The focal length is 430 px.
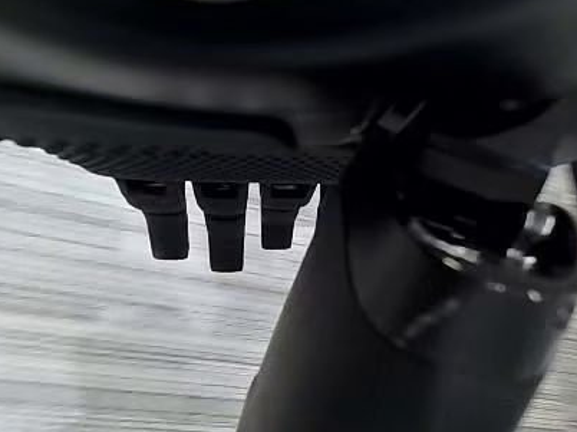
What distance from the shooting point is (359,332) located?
0.06 metres

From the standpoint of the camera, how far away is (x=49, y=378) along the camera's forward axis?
501 mm

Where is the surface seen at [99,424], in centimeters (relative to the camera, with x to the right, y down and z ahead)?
(-21.8, 24.1, 49.6)

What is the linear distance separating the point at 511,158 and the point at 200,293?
54.2 cm

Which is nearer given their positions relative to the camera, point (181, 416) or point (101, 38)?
point (101, 38)

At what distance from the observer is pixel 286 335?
0.259 feet

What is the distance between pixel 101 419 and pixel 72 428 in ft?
0.10

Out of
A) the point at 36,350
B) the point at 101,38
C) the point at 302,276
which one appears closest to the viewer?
the point at 101,38

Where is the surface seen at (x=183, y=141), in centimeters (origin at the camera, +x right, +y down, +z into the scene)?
(-1.7, -1.2, 7.0)

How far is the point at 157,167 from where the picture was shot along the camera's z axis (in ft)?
0.27

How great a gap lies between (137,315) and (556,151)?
551 mm

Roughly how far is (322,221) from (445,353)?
0.03 metres

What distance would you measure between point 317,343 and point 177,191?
7.9 centimetres

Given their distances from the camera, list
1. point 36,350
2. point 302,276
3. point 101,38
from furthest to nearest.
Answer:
point 36,350 → point 302,276 → point 101,38

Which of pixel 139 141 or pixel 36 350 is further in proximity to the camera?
pixel 36 350

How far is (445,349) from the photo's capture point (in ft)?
0.19

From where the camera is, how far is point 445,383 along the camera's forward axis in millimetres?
61

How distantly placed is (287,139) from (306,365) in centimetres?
3.7

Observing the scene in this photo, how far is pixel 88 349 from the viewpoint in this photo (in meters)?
0.52

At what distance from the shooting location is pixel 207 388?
53.6cm

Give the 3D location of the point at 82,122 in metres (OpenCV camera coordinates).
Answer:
(-0.031, -0.014, 0.065)

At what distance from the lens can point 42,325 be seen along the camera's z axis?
518 mm

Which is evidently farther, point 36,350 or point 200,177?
point 36,350
